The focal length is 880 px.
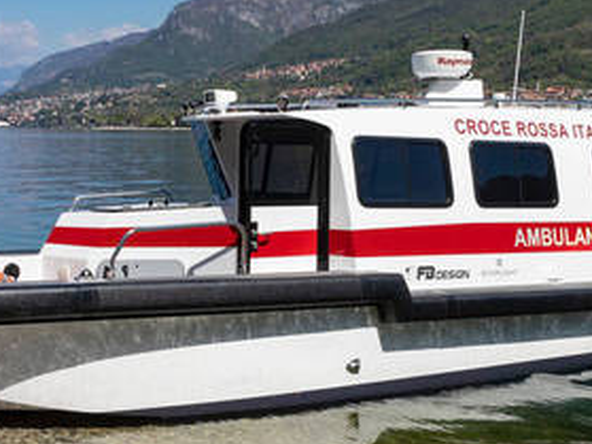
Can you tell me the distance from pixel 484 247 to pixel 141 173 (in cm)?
3388

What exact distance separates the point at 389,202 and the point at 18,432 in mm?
3424

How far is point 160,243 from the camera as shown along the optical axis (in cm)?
728

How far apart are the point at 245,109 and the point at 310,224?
1.07 m

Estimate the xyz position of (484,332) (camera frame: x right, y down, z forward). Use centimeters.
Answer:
(157, 91, 810)

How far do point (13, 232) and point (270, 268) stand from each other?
1514cm

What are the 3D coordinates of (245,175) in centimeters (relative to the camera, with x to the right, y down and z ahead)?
(-43, -38, 720)

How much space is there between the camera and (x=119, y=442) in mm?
6431

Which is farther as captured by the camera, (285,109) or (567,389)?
(567,389)

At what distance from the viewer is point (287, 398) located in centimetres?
713

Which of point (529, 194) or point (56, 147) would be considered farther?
point (56, 147)

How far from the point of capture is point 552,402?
27.2 feet

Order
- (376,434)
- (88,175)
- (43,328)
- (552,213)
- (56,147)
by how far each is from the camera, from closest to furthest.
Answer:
1. (43,328)
2. (376,434)
3. (552,213)
4. (88,175)
5. (56,147)

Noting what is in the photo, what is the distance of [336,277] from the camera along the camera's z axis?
22.9 feet

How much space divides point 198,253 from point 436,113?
7.88ft

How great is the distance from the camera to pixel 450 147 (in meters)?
7.82

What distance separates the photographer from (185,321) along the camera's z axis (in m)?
6.52

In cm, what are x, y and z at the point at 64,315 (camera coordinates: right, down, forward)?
(-160, 64, 602)

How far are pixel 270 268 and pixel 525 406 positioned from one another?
8.37 feet

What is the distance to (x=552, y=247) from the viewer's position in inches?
334

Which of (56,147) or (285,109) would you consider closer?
(285,109)

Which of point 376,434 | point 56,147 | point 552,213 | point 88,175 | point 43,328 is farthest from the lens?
point 56,147

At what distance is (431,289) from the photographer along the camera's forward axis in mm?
7669
